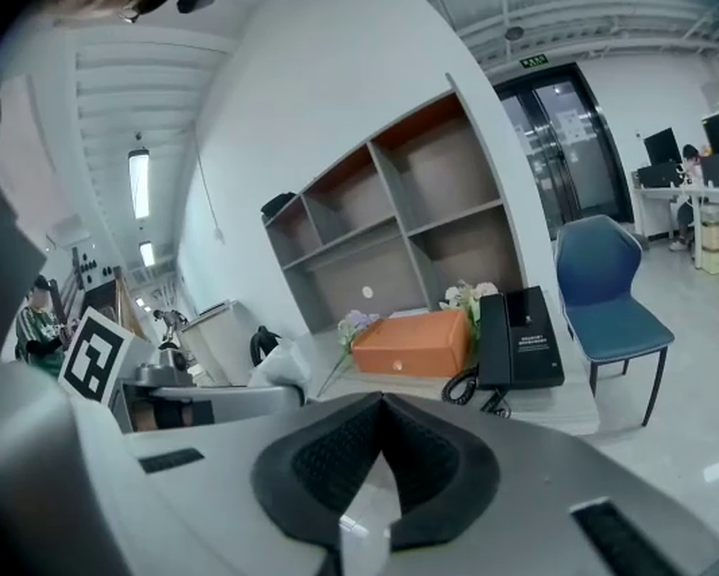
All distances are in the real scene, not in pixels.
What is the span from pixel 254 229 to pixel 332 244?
76.6 centimetres

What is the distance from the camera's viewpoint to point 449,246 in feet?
1.852

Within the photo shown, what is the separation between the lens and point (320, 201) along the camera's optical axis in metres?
0.728

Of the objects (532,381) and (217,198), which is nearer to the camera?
(532,381)

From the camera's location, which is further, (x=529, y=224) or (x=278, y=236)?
(x=278, y=236)

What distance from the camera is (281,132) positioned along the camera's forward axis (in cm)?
78.1

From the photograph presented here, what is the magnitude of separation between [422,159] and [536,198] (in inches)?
13.22

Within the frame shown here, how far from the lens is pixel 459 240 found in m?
0.541

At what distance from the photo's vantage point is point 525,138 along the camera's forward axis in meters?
1.833

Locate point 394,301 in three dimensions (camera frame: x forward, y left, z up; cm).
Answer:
(75.7, -13.3, -5.1)

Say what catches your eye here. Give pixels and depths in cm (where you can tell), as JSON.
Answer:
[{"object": "orange box", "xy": [413, 344], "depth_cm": 37.2}, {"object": "blue chair", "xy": [609, 289]}, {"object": "black desk phone", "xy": [522, 335], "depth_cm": 25.0}]

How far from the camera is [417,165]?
0.535m

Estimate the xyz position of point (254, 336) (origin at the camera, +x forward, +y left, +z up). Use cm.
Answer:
(133.1, 74.0, -33.5)

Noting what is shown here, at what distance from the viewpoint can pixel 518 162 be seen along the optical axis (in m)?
0.375

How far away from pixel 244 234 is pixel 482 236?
136.0 centimetres

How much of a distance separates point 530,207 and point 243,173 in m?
1.406

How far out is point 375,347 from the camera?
0.428 meters

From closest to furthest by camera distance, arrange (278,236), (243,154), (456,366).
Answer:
(456,366) → (278,236) → (243,154)
